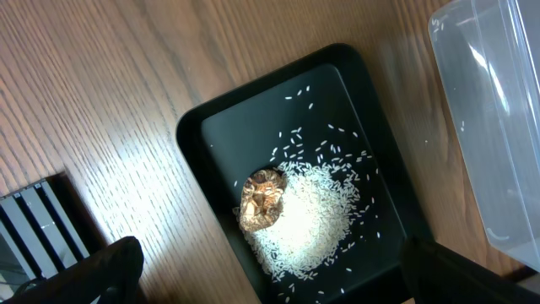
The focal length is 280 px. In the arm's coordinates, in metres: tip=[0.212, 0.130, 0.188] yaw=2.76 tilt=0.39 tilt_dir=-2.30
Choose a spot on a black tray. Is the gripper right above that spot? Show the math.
Black tray: pixel (228, 130)
Going straight down, the gripper lands at: (244, 167)
Error right in the picture ≈ -0.017 m
Error up in the picture ≈ 0.040 m
Picture right, in the arm's axes = (cos(yaw), sin(yaw)) = (cos(2.76), sin(2.76)) = (-0.928, 0.372)
Picture up, in the arm's axes = (-sin(yaw), cos(yaw)) = (-0.372, -0.928)
Move = error right × picture right + error up × picture up = -0.017 × (-0.928, 0.372) + 0.040 × (-0.372, -0.928) = (0.001, -0.043) m
Goal = tip + move = (0.212, 0.130) + (0.001, -0.043) = (0.213, 0.087) m
Distance to move = √(0.001² + (-0.043)²) = 0.043 m
Lined up (within 0.02 m)? 0.043 ≥ 0.02, so no
